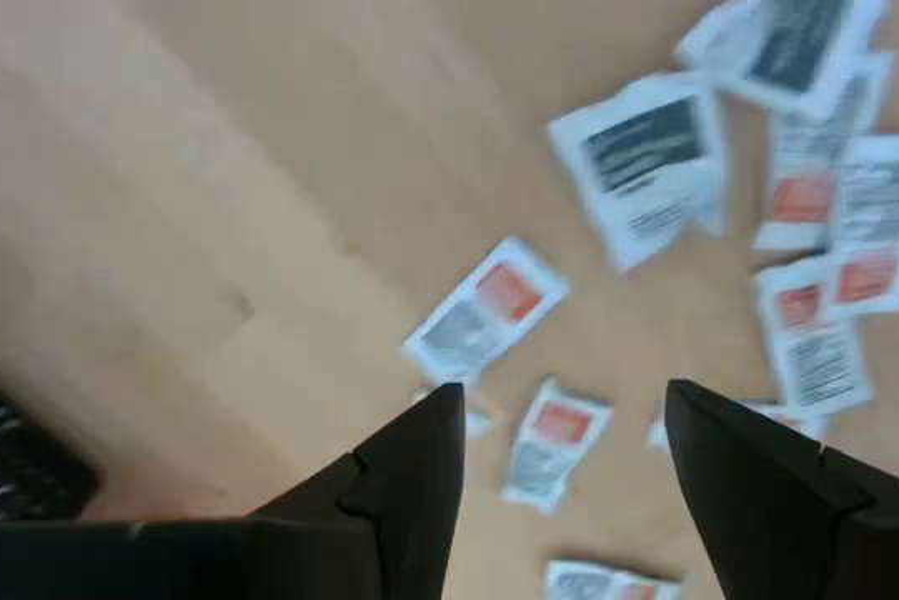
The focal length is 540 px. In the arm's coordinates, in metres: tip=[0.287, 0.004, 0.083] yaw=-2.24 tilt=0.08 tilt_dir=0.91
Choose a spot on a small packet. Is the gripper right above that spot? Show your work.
Small packet: at (555, 442)
Spot straight below the gripper: (560, 272)
Error right in the image ≈ 0.000 m
Error up in the image ≈ -0.073 m
Image right, in the arm's axes = (cos(yaw), sin(yaw)) = (cos(-2.24), sin(-2.24)) = (-0.620, -0.784)
Image up, in the arm's axes = (-sin(yaw), cos(yaw)) = (0.784, -0.620)
Move = error right * image right + error up * image up = 0.000 * (-0.620, -0.784) + (-0.073) * (0.784, -0.620) = (-0.057, 0.045) m
Target = tip + move = (0.287, 0.004) + (-0.057, 0.045) = (0.230, 0.049) m
Distance to move = sqrt((-0.057)^2 + 0.045^2) = 0.073 m
Lined up (within 0.02 m)? 0.073 >= 0.02, so no
